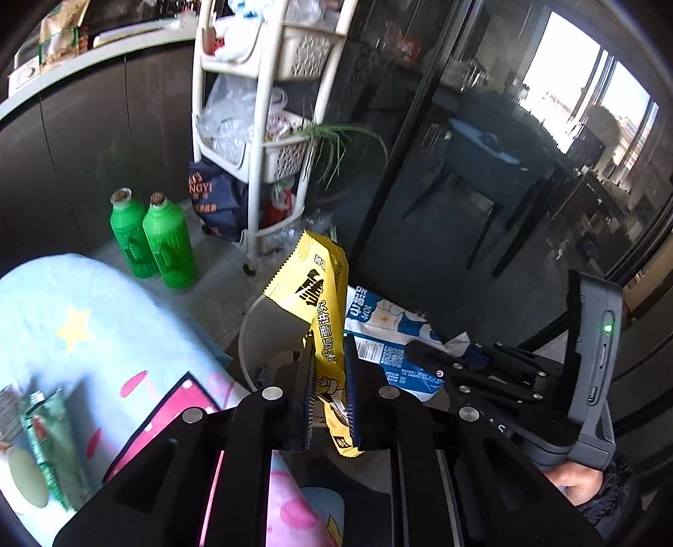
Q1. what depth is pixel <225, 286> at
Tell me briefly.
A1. Close to 85.6 cm.

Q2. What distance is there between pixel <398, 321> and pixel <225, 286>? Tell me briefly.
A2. Close to 77.7 cm.

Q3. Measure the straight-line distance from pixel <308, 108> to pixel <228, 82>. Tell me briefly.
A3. My estimate is 26.5 cm.

